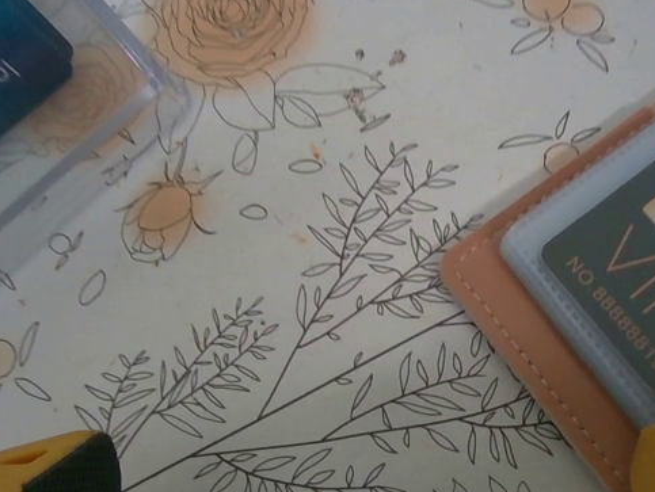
(1) What depth would a depth sensor at the camera report for pixel (366, 106)? Give it in cm. Round it. Just the number.
Solution: 13
(2) How far from the camera would you say pixel (612, 483) is? Give it in cm. Round it. Just the number.
Solution: 10
(3) Compared with pixel (497, 399), is pixel (29, 83) closer to the camera? (yes/no)
Solution: No.
(4) distance from camera to pixel (639, 270)? Give it in cm. Round it. Just the number.
Solution: 10
(5) Say how far pixel (29, 83) is from pixel (366, 106). Give it in cm. Round it. Just the number.
Solution: 8
